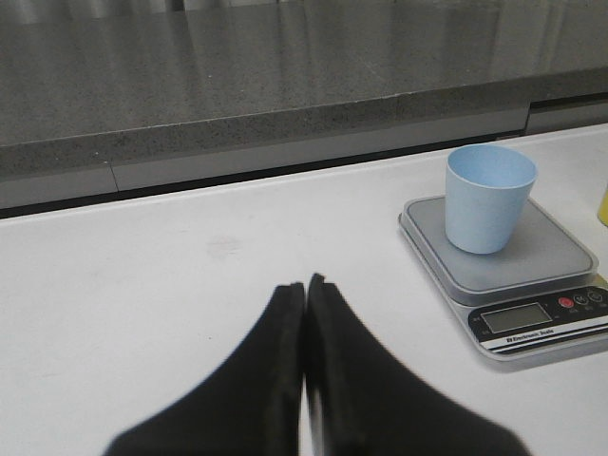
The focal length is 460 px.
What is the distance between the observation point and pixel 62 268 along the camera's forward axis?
0.504m

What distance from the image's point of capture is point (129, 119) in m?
0.580

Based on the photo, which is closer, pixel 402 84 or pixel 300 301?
pixel 300 301

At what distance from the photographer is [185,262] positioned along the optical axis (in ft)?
1.655

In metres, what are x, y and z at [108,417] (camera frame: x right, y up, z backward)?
(-0.151, -0.162, -0.361)

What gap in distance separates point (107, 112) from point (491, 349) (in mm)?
517

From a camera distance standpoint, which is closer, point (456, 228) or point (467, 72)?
point (456, 228)

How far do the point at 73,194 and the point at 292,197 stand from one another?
0.277 m

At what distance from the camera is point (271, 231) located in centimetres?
54.4

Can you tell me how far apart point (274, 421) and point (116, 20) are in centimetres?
111.1

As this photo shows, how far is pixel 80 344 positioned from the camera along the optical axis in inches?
16.52

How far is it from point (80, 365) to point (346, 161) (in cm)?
41.8

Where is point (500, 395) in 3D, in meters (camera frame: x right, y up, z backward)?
(0.151, -0.146, -0.363)

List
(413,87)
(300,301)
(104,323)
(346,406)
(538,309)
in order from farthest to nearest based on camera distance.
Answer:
(413,87) > (104,323) > (538,309) > (300,301) > (346,406)

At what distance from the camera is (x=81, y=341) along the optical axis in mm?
423

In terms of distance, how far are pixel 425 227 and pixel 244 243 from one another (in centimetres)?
19.8

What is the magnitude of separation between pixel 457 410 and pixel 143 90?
67.2cm

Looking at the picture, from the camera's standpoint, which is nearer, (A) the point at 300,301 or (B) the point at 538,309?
(A) the point at 300,301

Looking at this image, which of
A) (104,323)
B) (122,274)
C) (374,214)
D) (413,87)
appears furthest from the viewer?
(413,87)

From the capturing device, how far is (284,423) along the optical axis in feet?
0.221

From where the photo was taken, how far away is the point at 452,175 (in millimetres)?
418

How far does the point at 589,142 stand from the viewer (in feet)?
2.252

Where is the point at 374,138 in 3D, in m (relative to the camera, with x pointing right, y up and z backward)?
(0.098, 0.097, -0.656)
